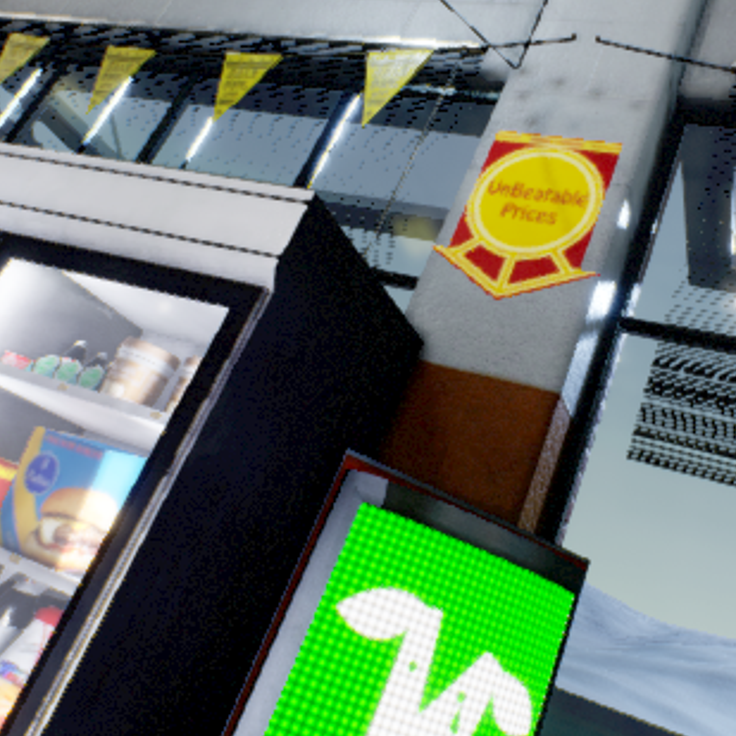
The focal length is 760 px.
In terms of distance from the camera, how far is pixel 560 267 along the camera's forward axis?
278 centimetres

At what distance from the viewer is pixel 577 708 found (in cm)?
989

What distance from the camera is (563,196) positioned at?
2.92 m

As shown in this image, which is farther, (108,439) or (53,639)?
(108,439)

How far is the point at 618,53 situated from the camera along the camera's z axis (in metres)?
3.13

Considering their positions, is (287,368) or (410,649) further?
(287,368)

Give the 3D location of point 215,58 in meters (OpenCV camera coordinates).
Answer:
(-0.84, -1.83, 4.59)

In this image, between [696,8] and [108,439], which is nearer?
[108,439]

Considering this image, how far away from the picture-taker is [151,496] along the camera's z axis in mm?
1925

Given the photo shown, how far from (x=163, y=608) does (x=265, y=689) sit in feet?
1.12

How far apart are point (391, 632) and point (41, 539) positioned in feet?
2.92

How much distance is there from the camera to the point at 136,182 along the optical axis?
7.96 ft

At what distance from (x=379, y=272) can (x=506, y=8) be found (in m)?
1.64

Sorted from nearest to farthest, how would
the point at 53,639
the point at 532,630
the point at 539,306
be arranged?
1. the point at 53,639
2. the point at 532,630
3. the point at 539,306

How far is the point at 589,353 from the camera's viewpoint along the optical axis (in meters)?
2.81

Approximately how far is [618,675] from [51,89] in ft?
129

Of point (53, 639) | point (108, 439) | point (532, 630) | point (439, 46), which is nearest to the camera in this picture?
point (53, 639)

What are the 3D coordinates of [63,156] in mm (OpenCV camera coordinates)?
(-938, -689, 2619)

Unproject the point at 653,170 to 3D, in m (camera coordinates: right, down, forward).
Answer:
(1.26, -0.87, 3.12)

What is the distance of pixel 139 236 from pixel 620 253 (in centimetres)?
175

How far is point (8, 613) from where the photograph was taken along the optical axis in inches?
89.5

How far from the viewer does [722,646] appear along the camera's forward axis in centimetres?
6534

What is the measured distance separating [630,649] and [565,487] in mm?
64259
